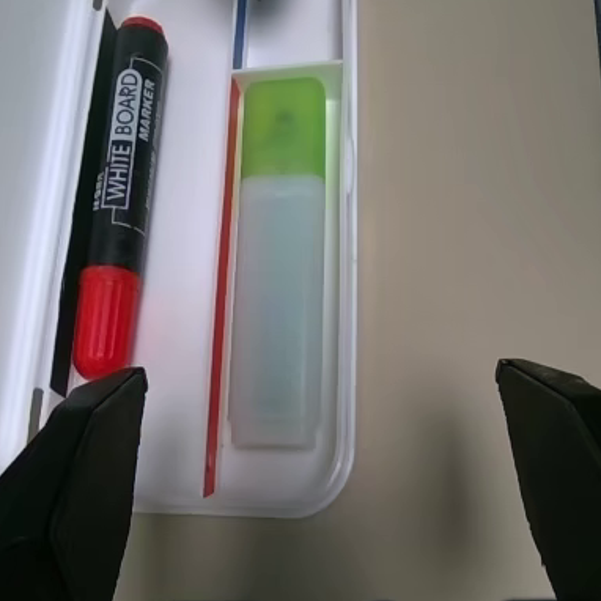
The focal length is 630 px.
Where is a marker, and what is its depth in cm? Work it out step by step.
Location: (112, 274)
Edge pixels: (94, 195), (150, 202)
Size in the image = sqrt((150 - 94)**2 + (202 - 195)**2) = 56 px
Real size ~ 1.7 cm
Distance from the camera = focal length * real size / size in the image = 630 * 1.7 / 56 = 19.1 cm
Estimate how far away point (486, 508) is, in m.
0.159
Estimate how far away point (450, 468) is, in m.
0.164
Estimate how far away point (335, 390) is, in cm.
17.2
